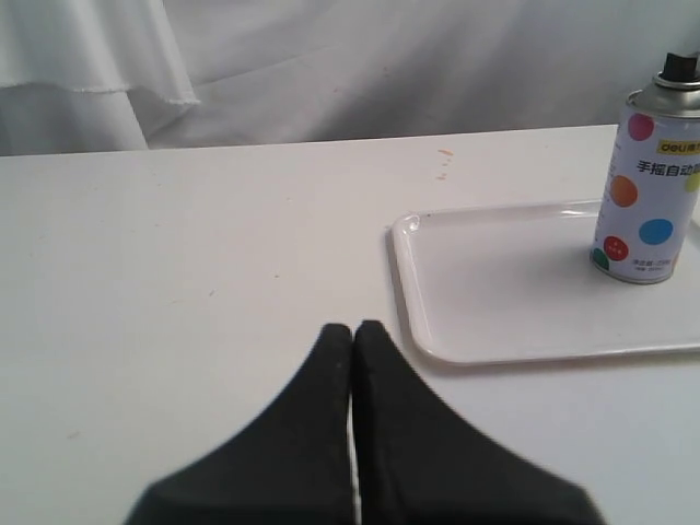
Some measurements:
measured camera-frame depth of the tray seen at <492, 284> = 0.429 m.
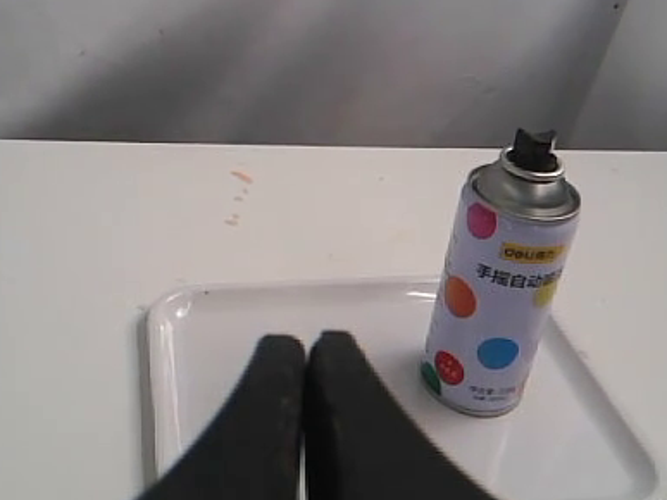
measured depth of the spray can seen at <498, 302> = 0.452 m.
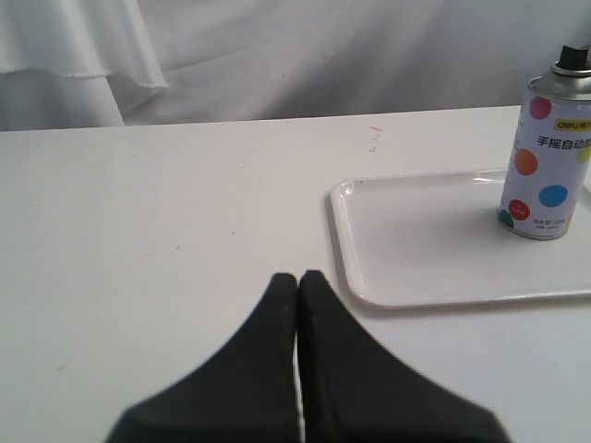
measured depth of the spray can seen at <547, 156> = 0.380 m.
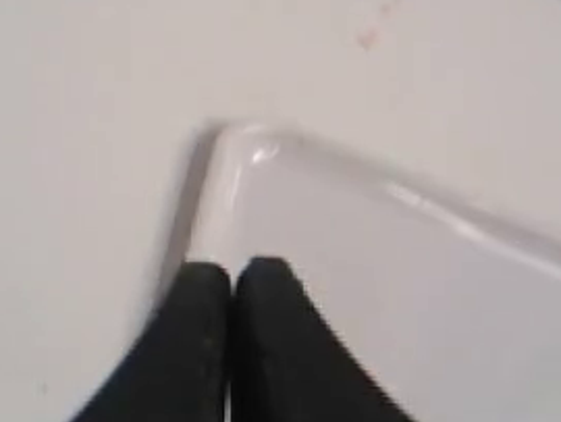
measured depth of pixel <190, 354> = 0.094 m.
